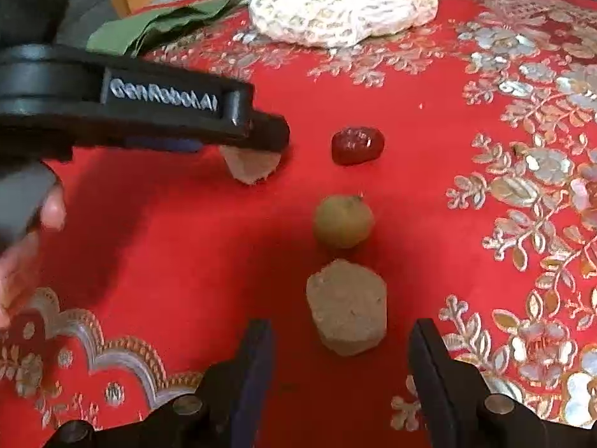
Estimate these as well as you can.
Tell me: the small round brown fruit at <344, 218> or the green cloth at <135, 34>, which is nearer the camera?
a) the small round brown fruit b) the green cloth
a)
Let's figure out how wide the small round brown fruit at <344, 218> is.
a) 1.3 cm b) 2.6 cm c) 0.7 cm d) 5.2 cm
b)
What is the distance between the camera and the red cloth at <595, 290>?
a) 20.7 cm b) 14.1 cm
b)
